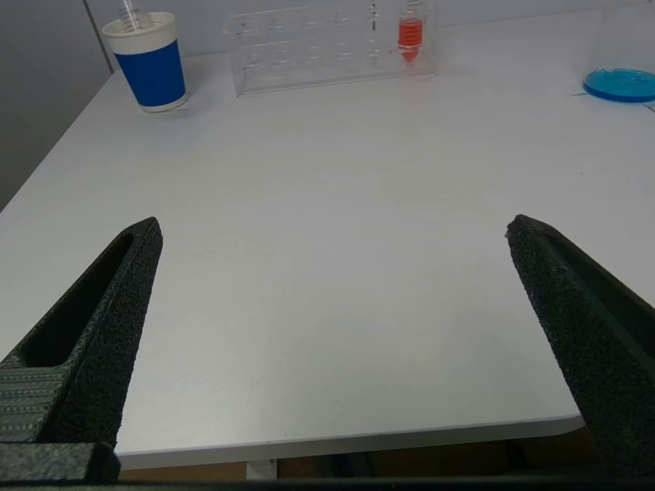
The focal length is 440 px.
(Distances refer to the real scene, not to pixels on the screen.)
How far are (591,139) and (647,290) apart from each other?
0.176m

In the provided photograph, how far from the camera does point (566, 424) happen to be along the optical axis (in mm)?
212

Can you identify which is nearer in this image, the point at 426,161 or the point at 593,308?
the point at 593,308

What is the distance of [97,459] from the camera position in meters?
0.061

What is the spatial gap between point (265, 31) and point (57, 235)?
383 mm

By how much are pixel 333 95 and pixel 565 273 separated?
0.441 m

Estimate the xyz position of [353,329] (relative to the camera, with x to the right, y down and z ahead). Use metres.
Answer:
(0.014, 0.049, 0.257)

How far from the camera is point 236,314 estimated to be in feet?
0.890

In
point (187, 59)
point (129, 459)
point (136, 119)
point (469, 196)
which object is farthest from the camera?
point (187, 59)

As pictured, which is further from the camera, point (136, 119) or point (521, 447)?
point (136, 119)

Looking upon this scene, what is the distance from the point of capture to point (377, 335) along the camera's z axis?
0.830ft

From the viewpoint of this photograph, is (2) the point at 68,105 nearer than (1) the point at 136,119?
No

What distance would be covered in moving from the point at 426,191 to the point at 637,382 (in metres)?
0.283

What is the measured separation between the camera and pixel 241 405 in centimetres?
22.6

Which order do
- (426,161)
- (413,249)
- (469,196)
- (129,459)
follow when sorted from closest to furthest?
1. (129,459)
2. (413,249)
3. (469,196)
4. (426,161)

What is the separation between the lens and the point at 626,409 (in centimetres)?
7.8

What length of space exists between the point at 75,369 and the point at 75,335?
0.041ft

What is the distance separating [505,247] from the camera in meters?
0.297

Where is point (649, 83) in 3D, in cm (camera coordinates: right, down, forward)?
(31.2, -15.8, 44.1)

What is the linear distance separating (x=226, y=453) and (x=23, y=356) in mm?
161

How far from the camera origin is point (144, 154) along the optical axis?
0.435 meters

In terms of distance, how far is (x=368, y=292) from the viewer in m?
0.277

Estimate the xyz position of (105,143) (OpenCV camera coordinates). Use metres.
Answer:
(-0.241, -0.110, 0.461)
